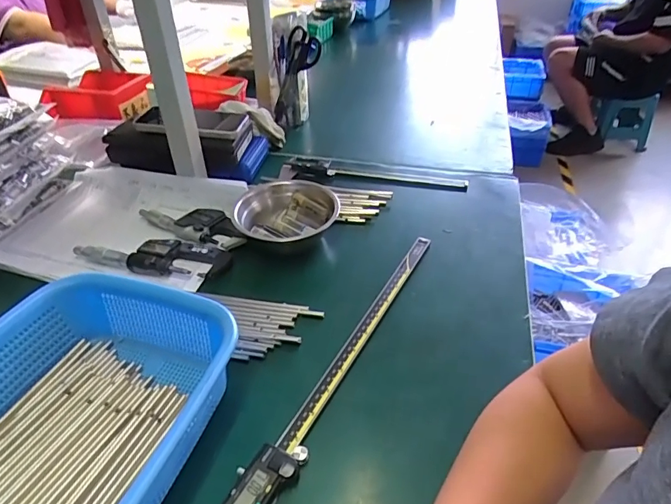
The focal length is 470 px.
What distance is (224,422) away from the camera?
0.408 meters

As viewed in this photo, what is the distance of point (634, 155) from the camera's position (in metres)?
2.041

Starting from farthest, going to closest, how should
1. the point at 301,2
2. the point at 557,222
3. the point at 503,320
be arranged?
the point at 557,222
the point at 301,2
the point at 503,320

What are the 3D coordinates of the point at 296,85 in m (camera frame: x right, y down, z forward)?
(-0.064, -0.273, 0.767)

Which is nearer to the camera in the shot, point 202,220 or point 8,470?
point 8,470

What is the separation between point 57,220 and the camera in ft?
2.021

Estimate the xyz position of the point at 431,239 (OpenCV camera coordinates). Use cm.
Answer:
(12.0, -1.5, 58.1)

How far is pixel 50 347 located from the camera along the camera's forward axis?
1.420 feet

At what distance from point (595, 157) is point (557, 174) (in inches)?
9.45

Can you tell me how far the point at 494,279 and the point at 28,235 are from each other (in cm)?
57.1

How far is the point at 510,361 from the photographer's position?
441 millimetres

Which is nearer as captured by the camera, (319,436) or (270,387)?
(319,436)

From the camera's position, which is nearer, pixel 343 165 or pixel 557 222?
pixel 343 165

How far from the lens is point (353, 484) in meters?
0.355

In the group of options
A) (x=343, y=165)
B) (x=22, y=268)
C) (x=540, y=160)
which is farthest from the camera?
(x=540, y=160)

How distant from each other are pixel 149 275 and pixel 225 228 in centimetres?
10.7

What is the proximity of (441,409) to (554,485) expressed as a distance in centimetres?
10.9

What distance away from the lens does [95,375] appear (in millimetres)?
423

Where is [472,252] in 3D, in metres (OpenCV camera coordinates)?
(0.168, 0.000, 0.571)

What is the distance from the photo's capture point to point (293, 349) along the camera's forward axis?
0.458 m

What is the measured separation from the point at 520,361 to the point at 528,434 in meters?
0.138

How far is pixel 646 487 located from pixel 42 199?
0.697 m

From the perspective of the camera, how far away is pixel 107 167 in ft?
2.191
